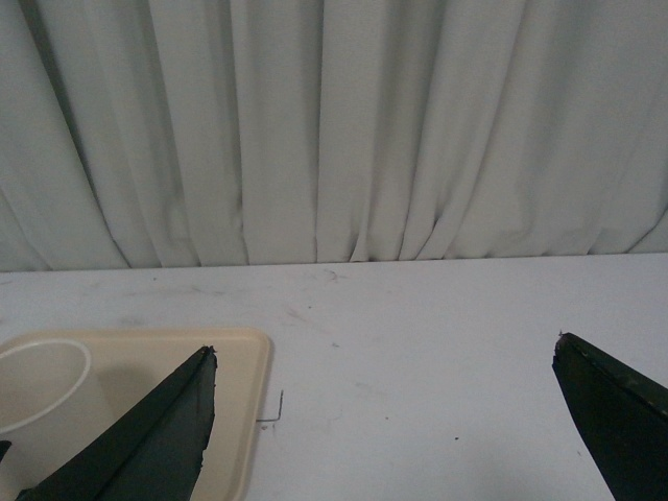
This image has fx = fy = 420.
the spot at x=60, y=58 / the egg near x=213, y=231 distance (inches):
no egg in this image
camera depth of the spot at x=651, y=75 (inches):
18.9
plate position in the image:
x=235, y=387
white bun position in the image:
no white bun visible
